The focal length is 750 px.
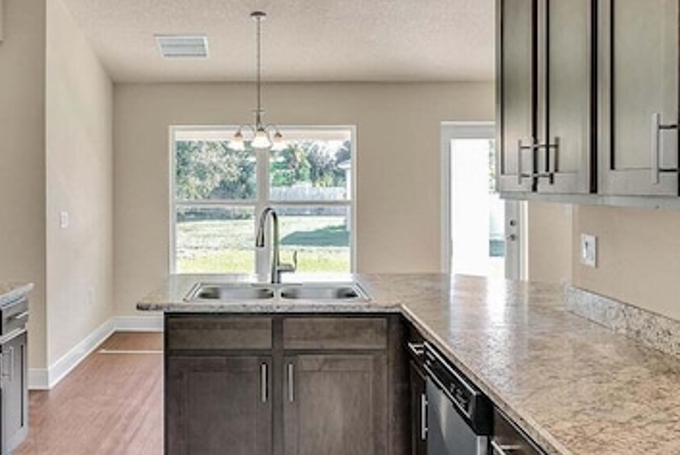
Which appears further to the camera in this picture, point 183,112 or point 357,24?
point 183,112

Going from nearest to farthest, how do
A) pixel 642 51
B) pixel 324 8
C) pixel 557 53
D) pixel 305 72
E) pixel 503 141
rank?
pixel 642 51
pixel 557 53
pixel 503 141
pixel 324 8
pixel 305 72

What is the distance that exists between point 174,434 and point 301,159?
4451 mm

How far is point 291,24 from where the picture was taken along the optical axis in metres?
5.79

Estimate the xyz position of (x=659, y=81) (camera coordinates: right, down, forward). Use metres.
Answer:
(0.70, -0.32, 1.71)

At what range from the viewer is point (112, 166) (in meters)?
7.07

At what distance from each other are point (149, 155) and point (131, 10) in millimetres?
1925

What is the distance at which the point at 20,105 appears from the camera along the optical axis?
4.94 m

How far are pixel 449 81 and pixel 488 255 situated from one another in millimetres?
1731

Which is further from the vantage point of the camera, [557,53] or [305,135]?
[305,135]

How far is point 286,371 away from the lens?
3.20 m

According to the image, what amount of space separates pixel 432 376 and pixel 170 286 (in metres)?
1.60

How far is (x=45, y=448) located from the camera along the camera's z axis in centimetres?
398

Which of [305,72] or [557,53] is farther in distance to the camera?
[305,72]

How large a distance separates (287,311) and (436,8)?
3215mm

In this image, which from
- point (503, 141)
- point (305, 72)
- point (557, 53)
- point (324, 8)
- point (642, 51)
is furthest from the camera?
point (305, 72)

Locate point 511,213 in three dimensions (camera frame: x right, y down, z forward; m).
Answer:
(1.66, -0.15, 7.50)

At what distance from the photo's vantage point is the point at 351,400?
3236mm

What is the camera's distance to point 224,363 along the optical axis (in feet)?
10.5

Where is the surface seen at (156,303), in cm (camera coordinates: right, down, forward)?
(-78, 32, 314)

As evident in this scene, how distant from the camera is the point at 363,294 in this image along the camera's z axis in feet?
11.5

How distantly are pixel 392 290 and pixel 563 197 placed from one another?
1.45 metres

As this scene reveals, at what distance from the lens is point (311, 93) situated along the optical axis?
7255 millimetres
